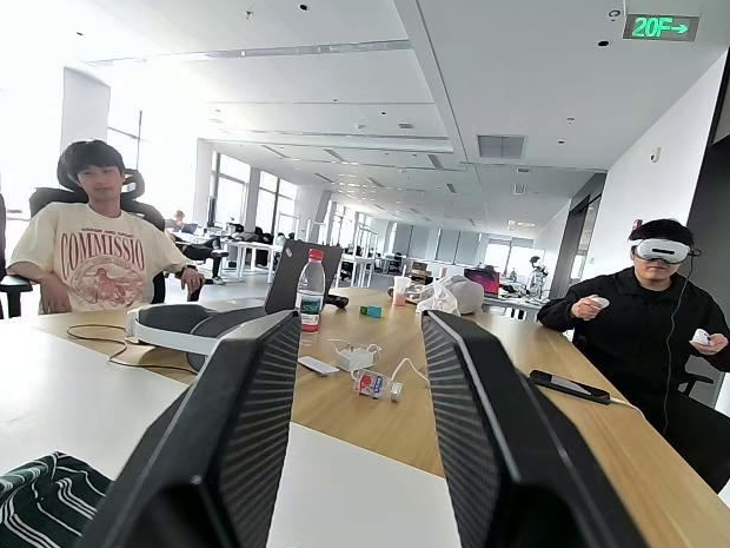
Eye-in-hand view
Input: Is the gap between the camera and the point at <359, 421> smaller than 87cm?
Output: yes
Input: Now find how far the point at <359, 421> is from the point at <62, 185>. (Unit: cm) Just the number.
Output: 139.2
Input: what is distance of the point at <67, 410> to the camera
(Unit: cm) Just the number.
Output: 40.8
